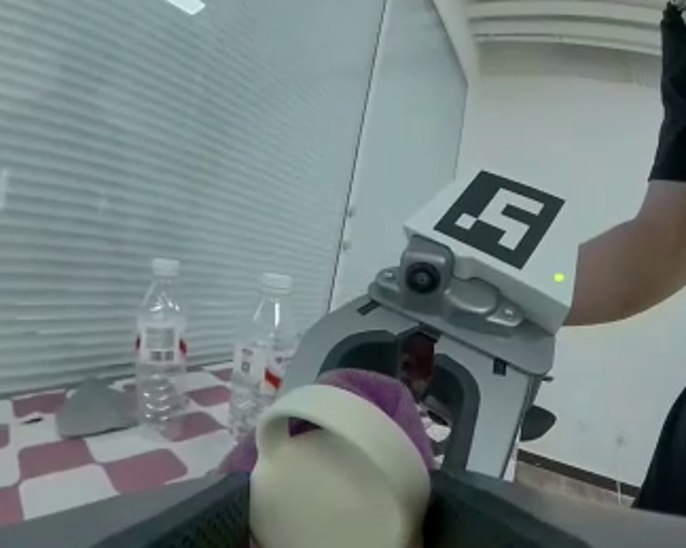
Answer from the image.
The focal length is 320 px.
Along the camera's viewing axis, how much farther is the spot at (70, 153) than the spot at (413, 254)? Around 9.5 in
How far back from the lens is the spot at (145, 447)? Around 12.5 in
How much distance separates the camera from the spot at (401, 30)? Around 46.0 in
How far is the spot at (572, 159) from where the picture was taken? Around 67.0 in
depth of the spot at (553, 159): Around 69.0 in
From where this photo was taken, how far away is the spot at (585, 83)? Around 67.5 in
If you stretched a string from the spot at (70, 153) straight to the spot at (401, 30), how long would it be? Around 51.2 in
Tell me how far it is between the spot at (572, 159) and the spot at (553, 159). Around 4.7 in
